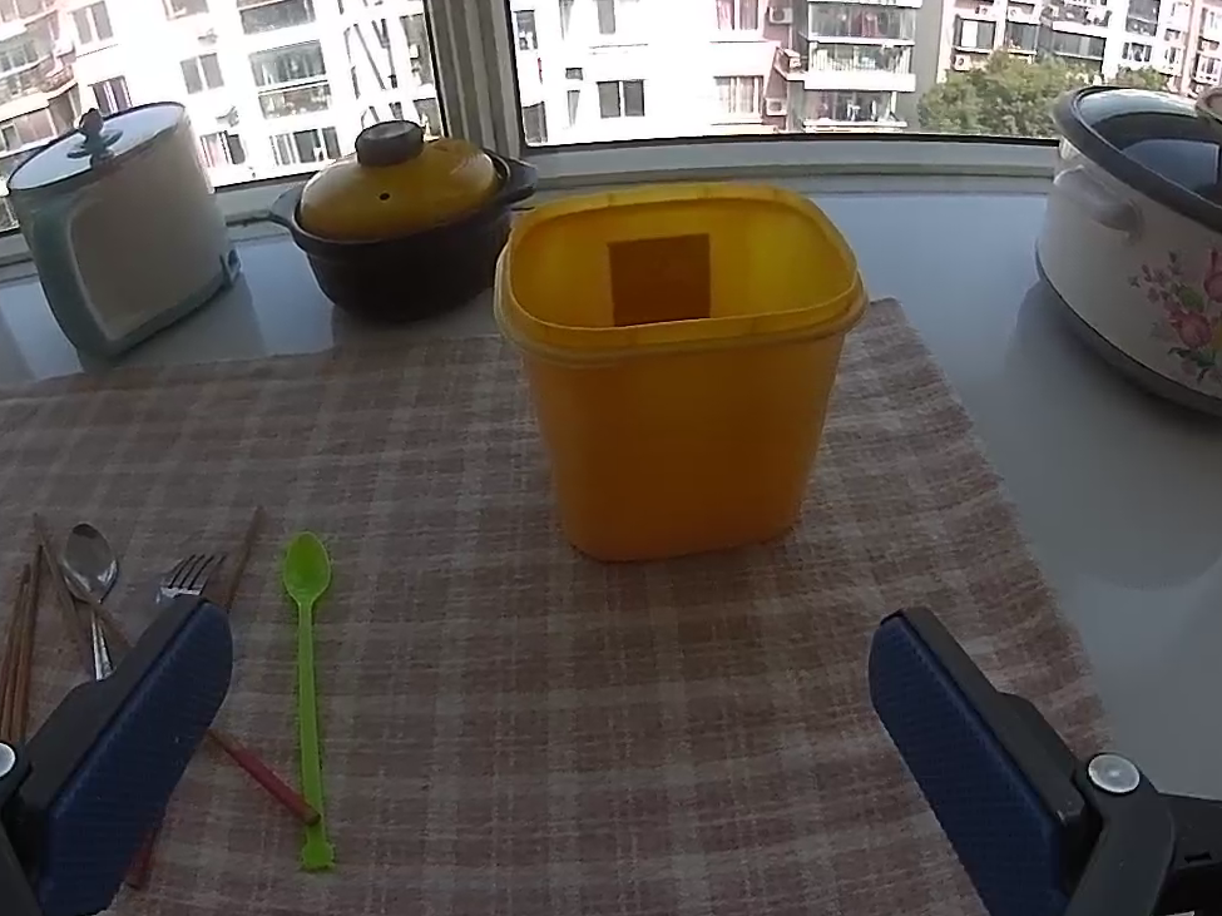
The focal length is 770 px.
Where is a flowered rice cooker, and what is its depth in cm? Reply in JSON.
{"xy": [1202, 265], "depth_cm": 32.3}
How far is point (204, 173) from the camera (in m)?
0.58
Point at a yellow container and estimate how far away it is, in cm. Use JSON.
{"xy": [671, 372], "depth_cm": 27.7}
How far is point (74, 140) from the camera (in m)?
0.56
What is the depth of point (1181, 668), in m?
0.26
